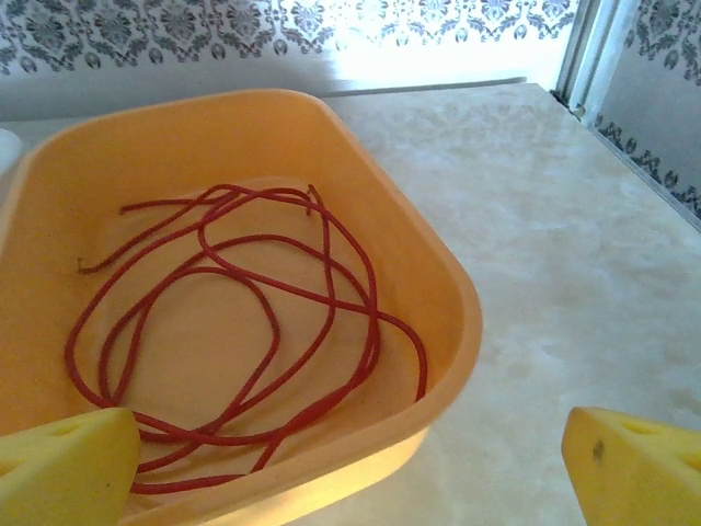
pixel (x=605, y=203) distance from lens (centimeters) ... 28.5
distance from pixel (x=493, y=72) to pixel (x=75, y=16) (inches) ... 15.9
